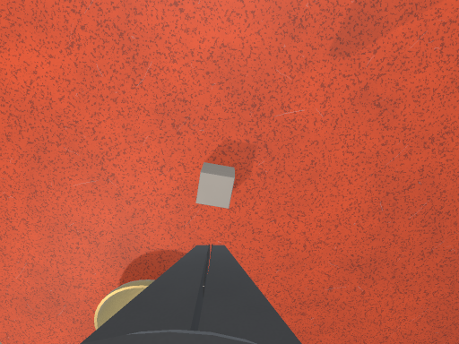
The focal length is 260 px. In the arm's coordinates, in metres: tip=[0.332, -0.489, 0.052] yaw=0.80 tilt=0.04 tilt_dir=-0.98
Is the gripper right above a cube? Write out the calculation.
Cube: pixel (215, 185)
Where the gripper would land: (219, 182)
Offset right in the image ~ -0.004 m
Offset up in the image ~ -0.003 m
Image right, in the arm's axes = (cos(yaw), sin(yaw)) = (cos(0.80), sin(0.80)) = (0.697, 0.717)
Image up, in the arm's axes = (-sin(yaw), cos(yaw)) = (-0.717, 0.697)
Move = offset right * image right + offset up * image up = -0.004 * (0.697, 0.717) + (-0.003) * (-0.717, 0.697) = (-0.001, -0.005) m
Target = tip + move = (0.332, -0.489) + (-0.001, -0.005) = (0.331, -0.494) m
Distance to move = sqrt((-0.001)**2 + (-0.005)**2) = 0.005 m
Lined up (within 0.02 m)? 0.005 < 0.02, so yes
